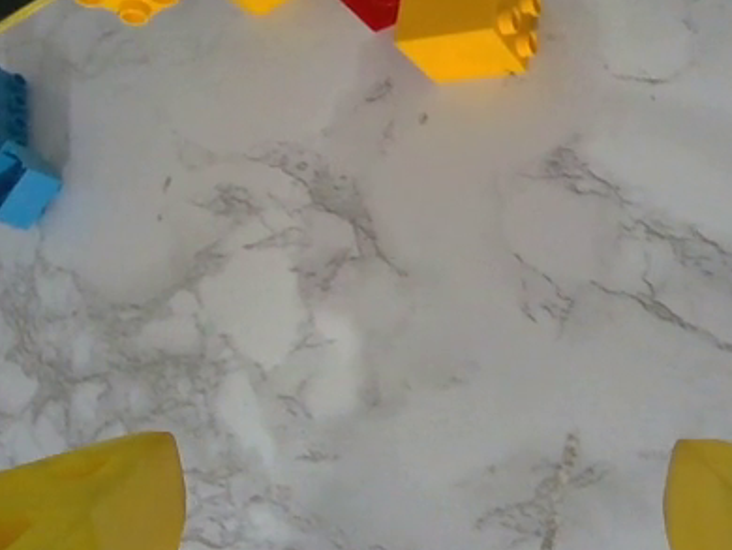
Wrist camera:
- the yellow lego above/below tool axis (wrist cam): Up: 2.2 centimeters
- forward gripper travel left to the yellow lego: 17.9 centimeters
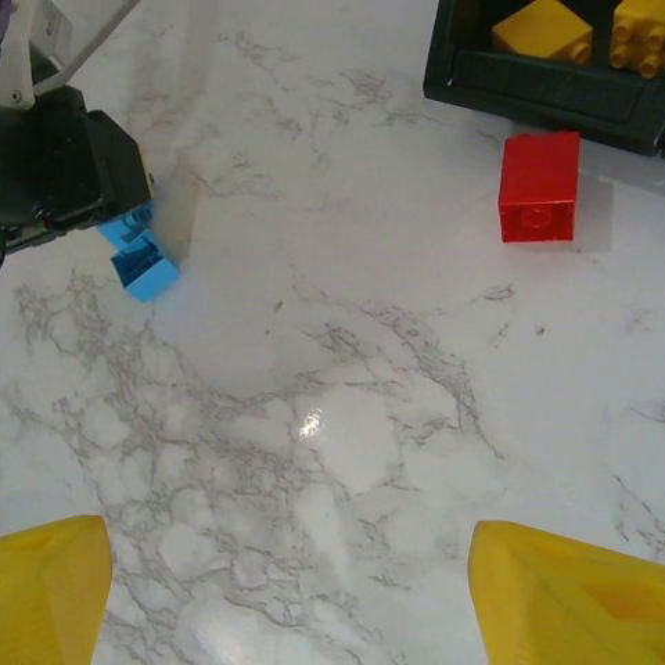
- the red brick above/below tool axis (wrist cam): Up: 3.2 centimeters
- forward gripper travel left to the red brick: 17.7 centimeters
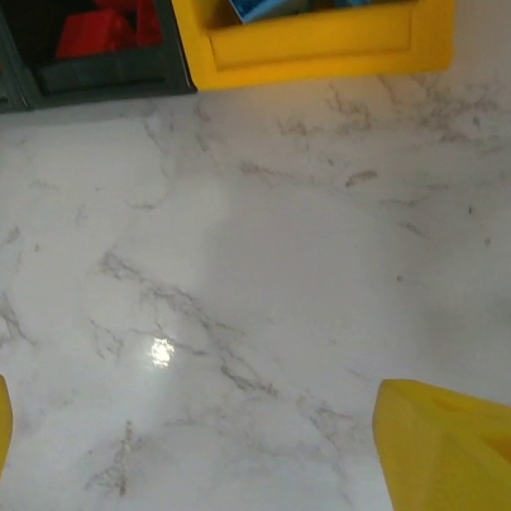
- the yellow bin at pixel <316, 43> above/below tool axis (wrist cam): Up: 4.7 centimeters
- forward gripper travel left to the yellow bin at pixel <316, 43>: 16.6 centimeters
